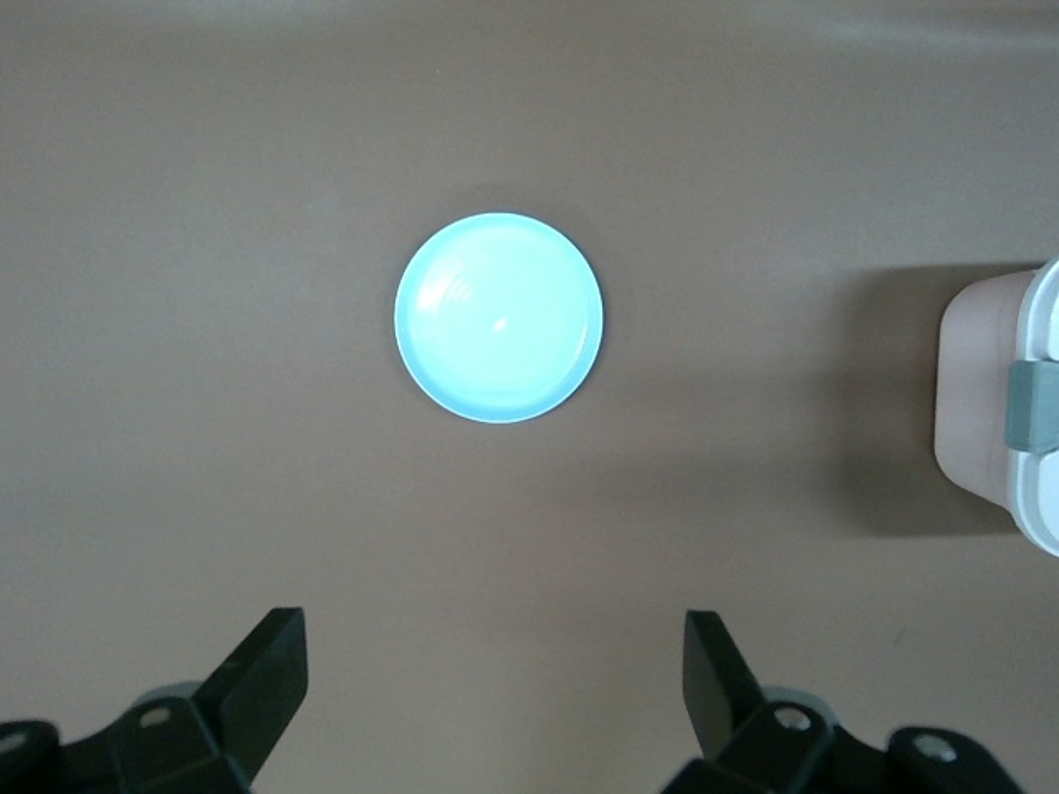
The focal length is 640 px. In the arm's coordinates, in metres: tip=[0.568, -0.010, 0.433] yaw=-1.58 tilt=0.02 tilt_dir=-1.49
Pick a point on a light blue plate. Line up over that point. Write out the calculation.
Light blue plate: at (498, 313)
Where the gripper would land: (517, 430)
Offset right in the picture ≈ -0.015 m
Offset up in the picture ≈ 0.109 m
Picture right, in the arm's axes = (cos(yaw), sin(yaw)) = (cos(-1.58), sin(-1.58)) = (-0.009, -1.000)
Picture up, in the arm's axes = (-sin(yaw), cos(yaw)) = (1.000, -0.009)
Move = offset right * picture right + offset up * picture up = -0.015 * (-0.009, -1.000) + 0.109 * (1.000, -0.009) = (0.109, 0.014) m
Goal = tip + move = (0.568, -0.010) + (0.109, 0.014) = (0.677, 0.004) m
Length of the move = sqrt(0.109^2 + 0.014^2) = 0.110 m
Lined up already (within 0.02 m)? 0.110 >= 0.02, so no
